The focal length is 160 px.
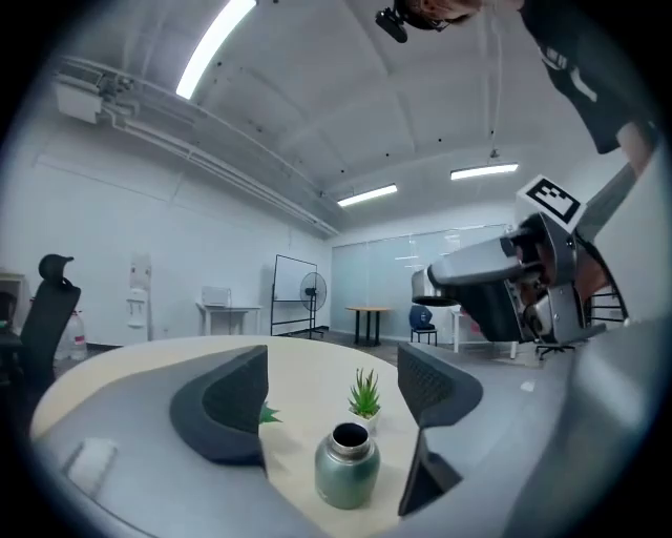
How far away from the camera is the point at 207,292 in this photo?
1.55 metres

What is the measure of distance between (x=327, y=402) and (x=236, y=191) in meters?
3.27

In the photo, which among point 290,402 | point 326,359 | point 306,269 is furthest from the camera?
point 306,269

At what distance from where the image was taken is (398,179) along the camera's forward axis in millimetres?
3191

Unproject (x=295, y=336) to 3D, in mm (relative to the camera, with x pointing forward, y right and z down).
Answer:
(3213, -859, 1491)

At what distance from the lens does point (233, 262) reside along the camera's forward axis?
2.38 metres

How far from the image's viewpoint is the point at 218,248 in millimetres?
2180

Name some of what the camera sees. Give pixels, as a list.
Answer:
- bottle [347, 467]

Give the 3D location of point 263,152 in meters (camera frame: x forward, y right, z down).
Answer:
(2.402, -1.336, -2.132)

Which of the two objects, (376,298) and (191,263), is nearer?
(191,263)

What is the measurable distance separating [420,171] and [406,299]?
2.78 meters

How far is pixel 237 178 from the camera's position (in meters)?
2.04

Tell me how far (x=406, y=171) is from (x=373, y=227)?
1528mm

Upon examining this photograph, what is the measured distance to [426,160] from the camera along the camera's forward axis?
2355mm

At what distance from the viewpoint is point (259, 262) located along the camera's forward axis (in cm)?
281.8

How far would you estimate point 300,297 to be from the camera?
307.5 cm

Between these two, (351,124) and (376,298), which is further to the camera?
(376,298)

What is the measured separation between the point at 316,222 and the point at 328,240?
3.392ft
